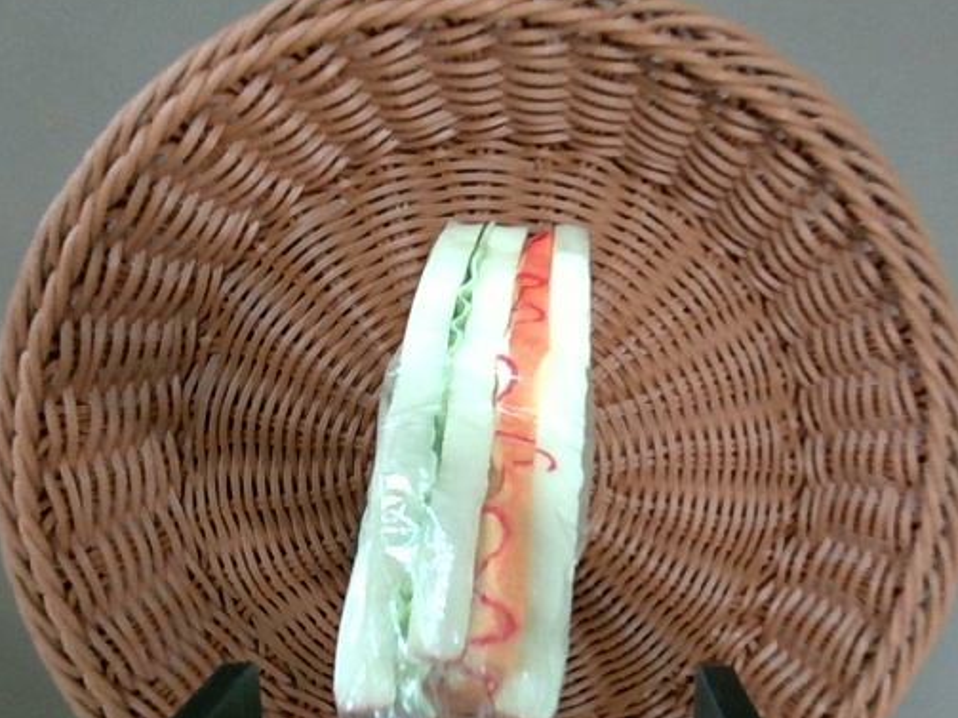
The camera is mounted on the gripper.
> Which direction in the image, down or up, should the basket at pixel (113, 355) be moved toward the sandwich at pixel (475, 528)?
down
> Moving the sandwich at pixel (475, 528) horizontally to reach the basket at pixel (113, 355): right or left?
left
